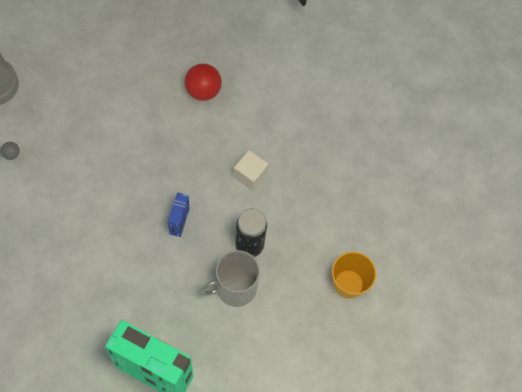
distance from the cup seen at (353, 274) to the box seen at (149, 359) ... 0.50 m
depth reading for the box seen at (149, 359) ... 1.59 m
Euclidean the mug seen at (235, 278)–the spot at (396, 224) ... 0.37 m
